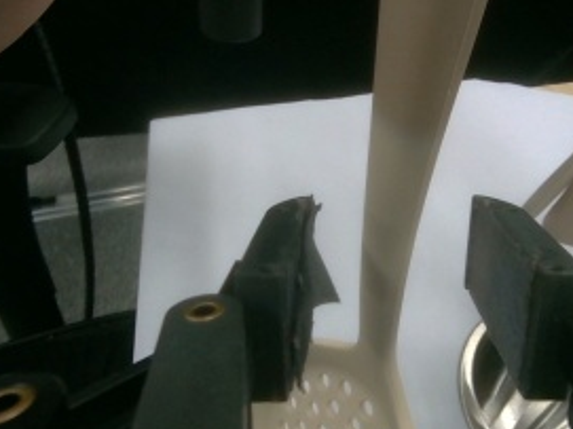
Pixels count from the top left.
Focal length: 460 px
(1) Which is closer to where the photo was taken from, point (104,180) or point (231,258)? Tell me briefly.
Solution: Point (231,258), it seems.
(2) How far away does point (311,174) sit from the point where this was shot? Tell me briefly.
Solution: About 439 mm.
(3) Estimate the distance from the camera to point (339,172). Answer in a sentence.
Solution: I'd estimate 439 mm.
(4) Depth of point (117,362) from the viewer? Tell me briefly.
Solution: Maybe 397 mm.
